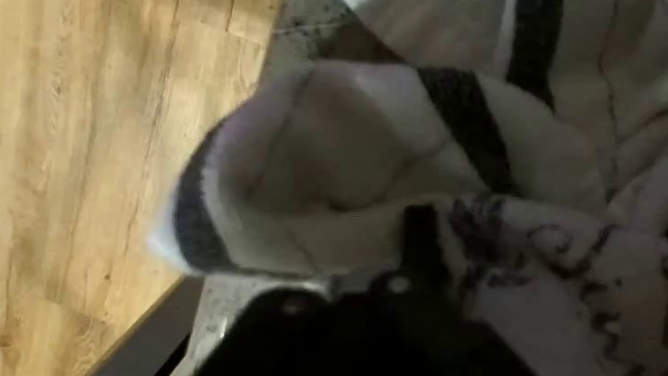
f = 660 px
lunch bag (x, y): Not in this picture
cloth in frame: Yes
